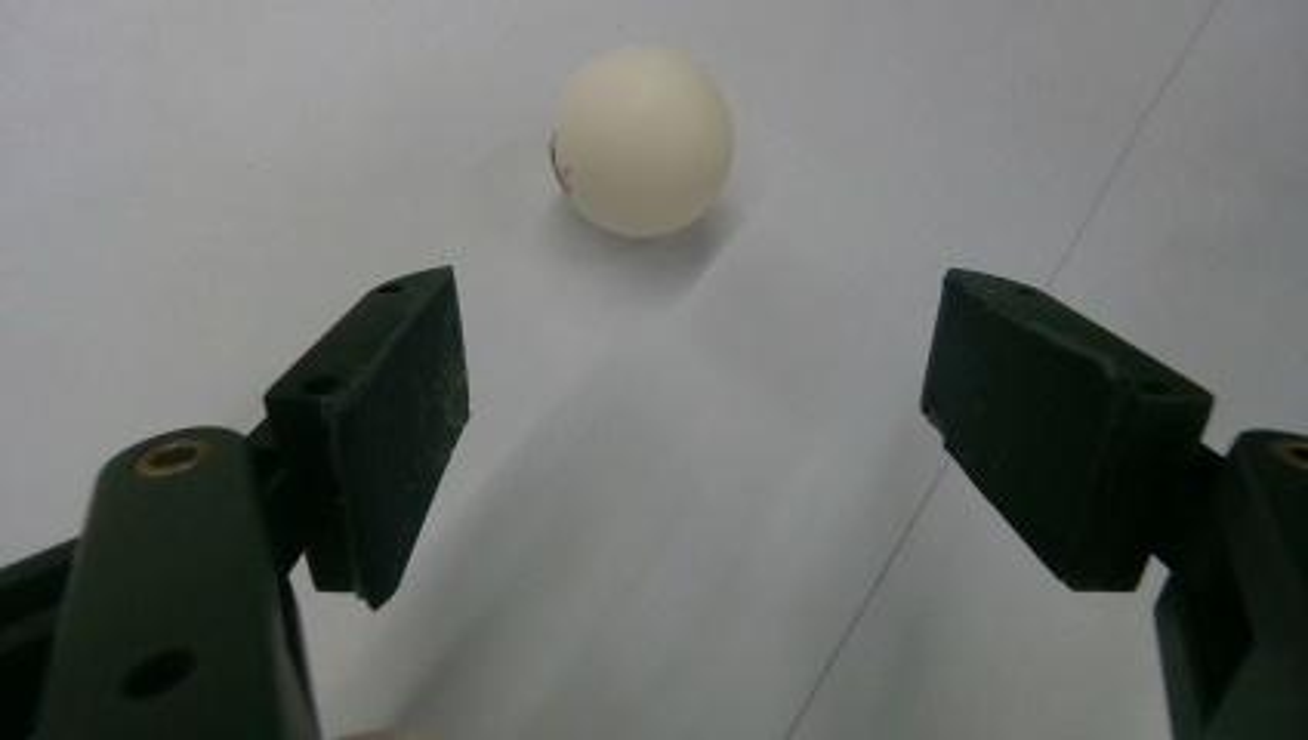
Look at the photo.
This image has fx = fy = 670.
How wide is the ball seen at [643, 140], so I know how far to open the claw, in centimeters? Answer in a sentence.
The breadth of the ball seen at [643, 140] is about 3.7 centimeters.
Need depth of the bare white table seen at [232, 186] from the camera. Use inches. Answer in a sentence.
The bare white table seen at [232, 186] sits 6.1 inches from the camera.
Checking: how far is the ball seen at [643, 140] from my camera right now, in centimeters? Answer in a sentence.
Measured from the camera, the ball seen at [643, 140] is 12.9 centimeters away.
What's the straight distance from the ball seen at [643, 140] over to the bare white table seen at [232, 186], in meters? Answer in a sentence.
Taking depth into account, the ball seen at [643, 140] and the bare white table seen at [232, 186] are 0.099 meters apart.
